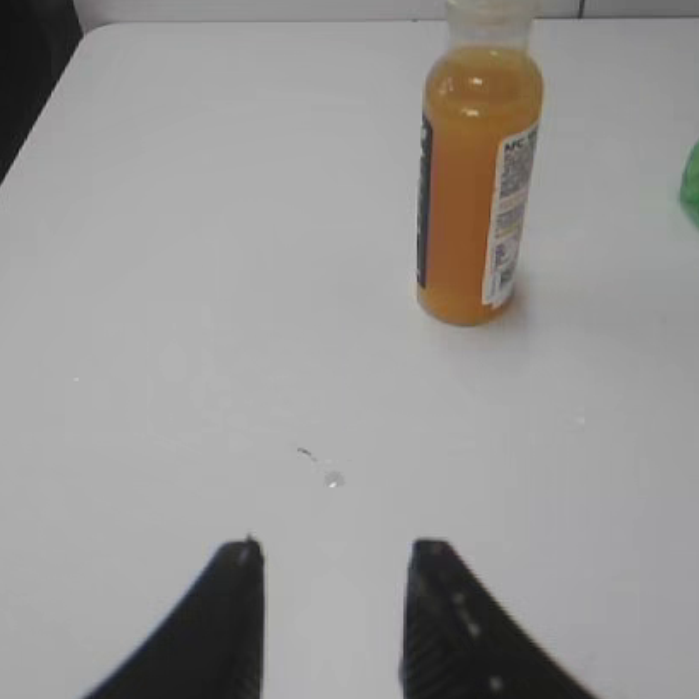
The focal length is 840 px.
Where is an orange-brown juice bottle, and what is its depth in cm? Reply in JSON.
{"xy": [481, 175], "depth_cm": 36.6}
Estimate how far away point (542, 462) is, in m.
0.395
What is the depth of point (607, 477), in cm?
38.8
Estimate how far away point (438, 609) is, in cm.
9.6
